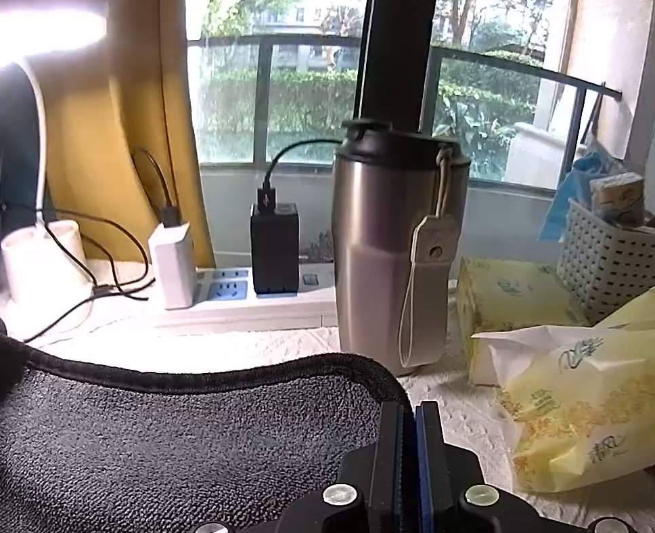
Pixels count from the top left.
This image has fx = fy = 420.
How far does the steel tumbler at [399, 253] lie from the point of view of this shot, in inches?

9.6 inches, roughly.

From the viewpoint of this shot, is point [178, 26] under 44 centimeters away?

Yes

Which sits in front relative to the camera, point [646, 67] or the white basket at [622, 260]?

I'd say the white basket at [622, 260].

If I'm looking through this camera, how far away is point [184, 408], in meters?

Somewhere near 0.156 meters.

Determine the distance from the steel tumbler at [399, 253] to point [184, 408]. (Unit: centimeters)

About 14.9 centimeters.

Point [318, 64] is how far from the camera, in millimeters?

Close to 1867 millimeters.

